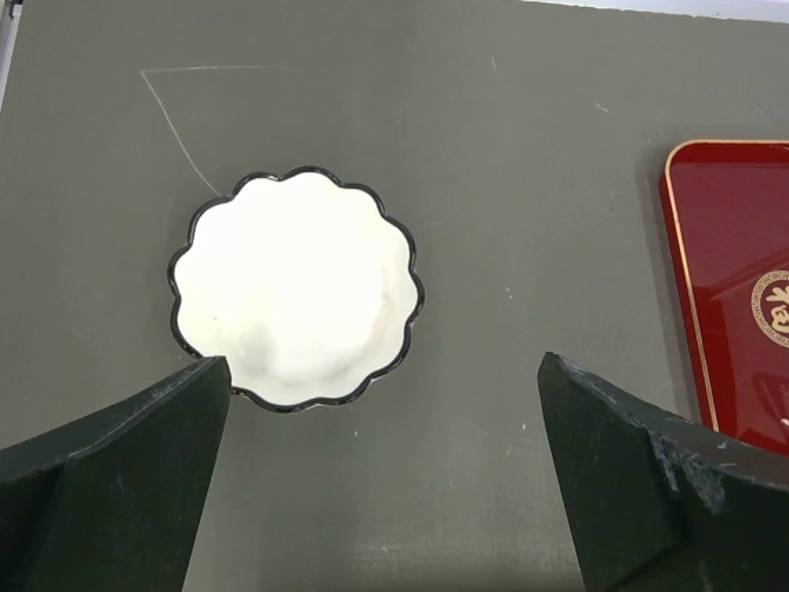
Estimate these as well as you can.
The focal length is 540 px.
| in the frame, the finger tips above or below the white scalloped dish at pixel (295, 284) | below |
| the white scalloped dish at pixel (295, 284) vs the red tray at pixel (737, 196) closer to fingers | white scalloped dish |
